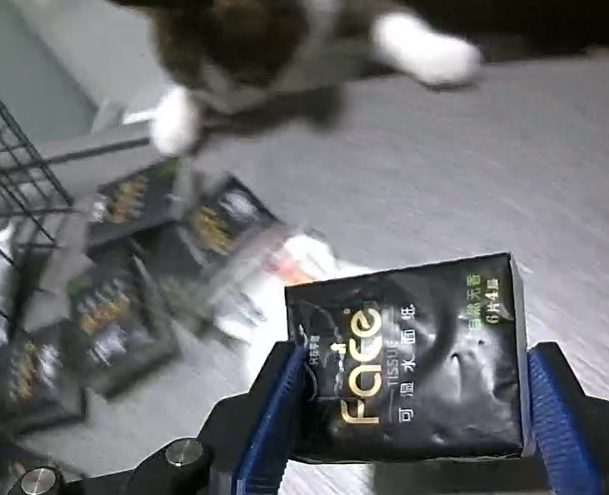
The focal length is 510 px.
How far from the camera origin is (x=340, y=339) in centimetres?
12.2

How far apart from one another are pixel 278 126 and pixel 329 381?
179mm

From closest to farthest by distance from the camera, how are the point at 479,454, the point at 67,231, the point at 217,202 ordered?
1. the point at 479,454
2. the point at 217,202
3. the point at 67,231

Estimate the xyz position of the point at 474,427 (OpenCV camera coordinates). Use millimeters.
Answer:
(34, 38, 99)

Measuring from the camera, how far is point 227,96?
27.1cm

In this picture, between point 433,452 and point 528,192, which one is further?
point 528,192

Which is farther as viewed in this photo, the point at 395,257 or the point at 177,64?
the point at 177,64

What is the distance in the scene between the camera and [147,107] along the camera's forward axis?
43.52 inches

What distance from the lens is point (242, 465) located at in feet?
0.261

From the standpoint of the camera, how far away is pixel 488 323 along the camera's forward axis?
10.7cm

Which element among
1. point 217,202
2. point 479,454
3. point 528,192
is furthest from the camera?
point 217,202

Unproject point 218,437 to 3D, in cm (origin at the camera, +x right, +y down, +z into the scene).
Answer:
(-1.7, 3.4, 8.8)

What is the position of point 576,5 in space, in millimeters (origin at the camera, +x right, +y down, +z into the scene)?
(420, -390, 672)

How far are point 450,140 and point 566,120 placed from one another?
0.180 ft

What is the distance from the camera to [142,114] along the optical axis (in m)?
1.126

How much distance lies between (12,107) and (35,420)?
882 millimetres

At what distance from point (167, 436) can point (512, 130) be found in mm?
203

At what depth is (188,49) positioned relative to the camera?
24.7 cm

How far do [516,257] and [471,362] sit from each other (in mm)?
94

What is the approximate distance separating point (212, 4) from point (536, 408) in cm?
22.6

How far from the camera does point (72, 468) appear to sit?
216 mm

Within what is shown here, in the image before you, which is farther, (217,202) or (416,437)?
(217,202)

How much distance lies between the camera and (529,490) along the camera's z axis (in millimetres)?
145
